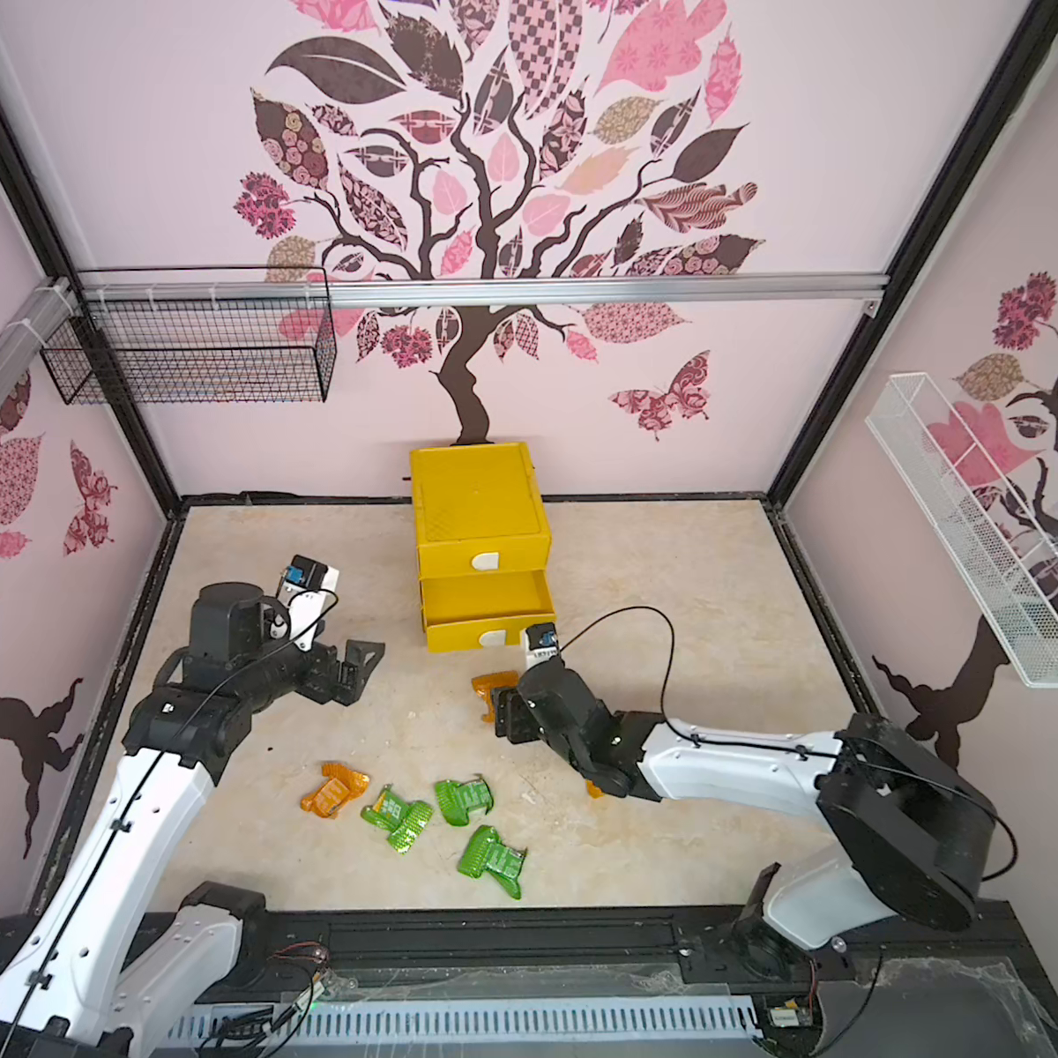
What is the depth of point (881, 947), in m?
0.76
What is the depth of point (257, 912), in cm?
67.4
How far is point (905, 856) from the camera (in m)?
0.43
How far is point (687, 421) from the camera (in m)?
1.16
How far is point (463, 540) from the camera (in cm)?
87.9
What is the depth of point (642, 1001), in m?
0.72
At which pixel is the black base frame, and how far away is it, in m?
(928, 981), 0.732 m
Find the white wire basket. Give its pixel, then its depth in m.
(1018, 587), 0.762 m
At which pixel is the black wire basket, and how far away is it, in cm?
(127, 337), 107.0 cm
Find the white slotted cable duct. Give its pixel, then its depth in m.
(297, 1020), 0.709 m
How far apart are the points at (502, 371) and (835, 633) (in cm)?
72.7
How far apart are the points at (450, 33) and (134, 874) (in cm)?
90.4
